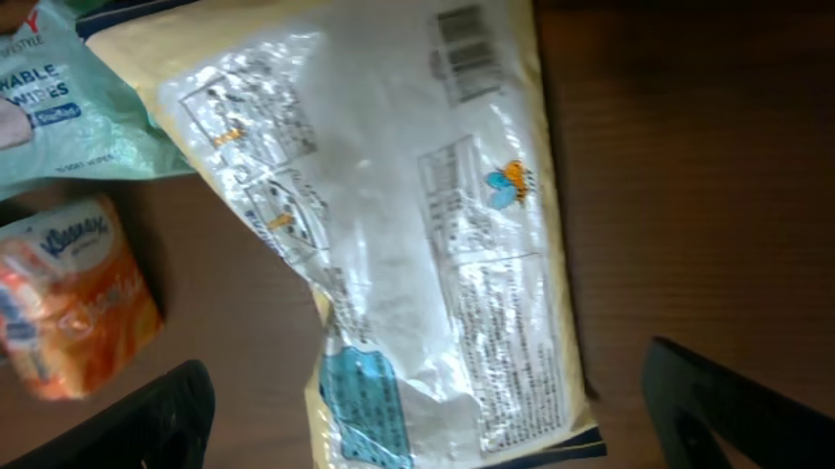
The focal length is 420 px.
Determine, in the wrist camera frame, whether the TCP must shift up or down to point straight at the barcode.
up

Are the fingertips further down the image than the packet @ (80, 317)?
yes

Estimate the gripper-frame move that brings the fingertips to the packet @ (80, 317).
13.0 centimetres to the left / 2.7 centimetres down / 6.2 centimetres forward

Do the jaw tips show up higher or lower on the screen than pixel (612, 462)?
higher

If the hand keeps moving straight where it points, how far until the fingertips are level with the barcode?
approx. 5.8 centimetres

